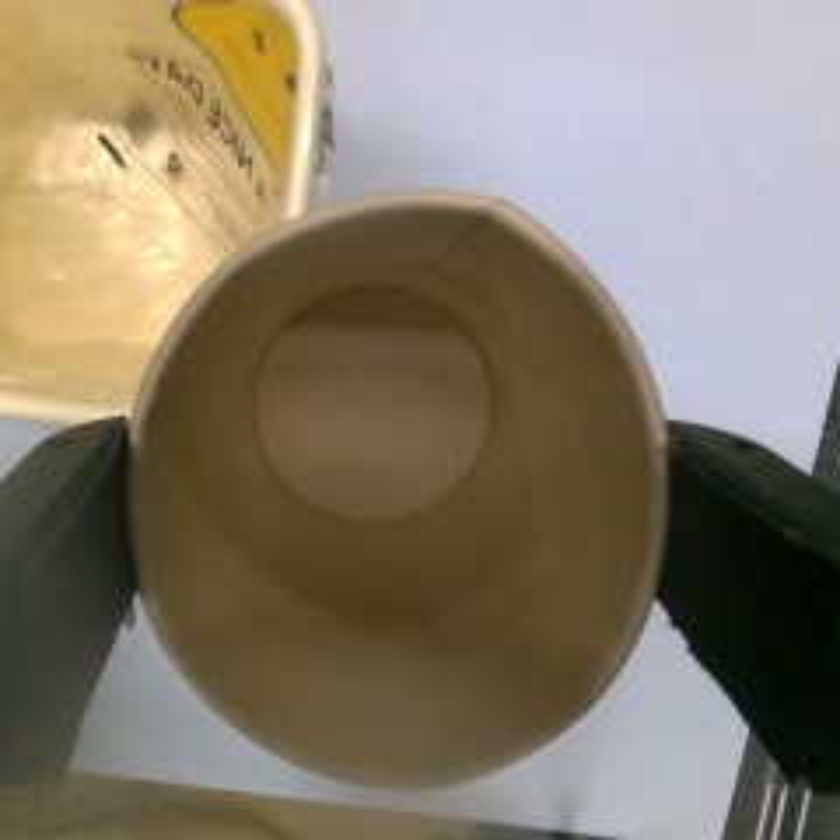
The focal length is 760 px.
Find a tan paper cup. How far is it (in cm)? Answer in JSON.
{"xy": [400, 432], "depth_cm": 16.3}
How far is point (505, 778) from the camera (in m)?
0.457
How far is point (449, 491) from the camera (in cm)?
16.4
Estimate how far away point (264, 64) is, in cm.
29.0
